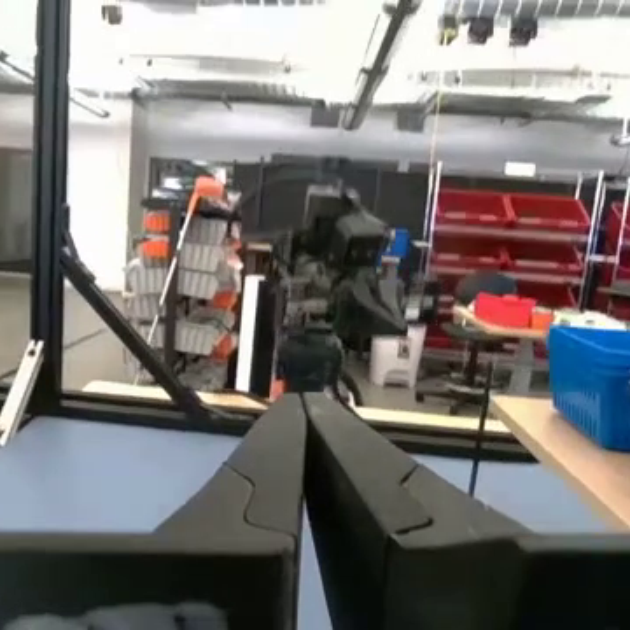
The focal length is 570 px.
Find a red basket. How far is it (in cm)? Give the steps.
Location: (543, 210)
Opposite edges: (512, 210), (587, 216)
Size in pixels = √((587 - 512)² + (216 - 210)²) = 75 px
Physical size ≈ 49.1 cm
Depth = focal length × physical size / size in pixels = 570 × 49.1 / 75 = 373.2 cm
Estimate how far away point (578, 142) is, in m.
4.502
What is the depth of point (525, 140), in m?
4.556
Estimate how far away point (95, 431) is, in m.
0.742
